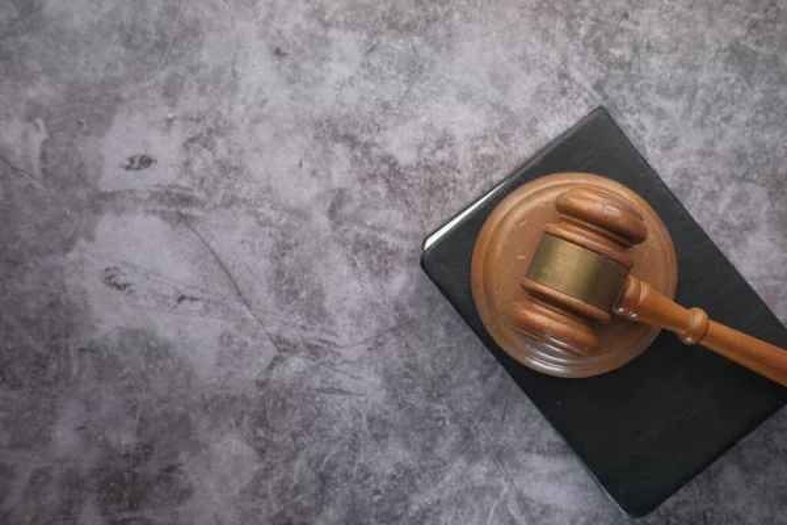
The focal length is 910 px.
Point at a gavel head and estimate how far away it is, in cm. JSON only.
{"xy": [579, 269], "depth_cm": 41.9}
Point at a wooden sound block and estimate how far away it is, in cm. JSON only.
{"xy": [518, 252], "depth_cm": 45.8}
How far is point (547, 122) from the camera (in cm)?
58.7
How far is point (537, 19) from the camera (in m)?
0.589
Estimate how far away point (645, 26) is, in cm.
58.8
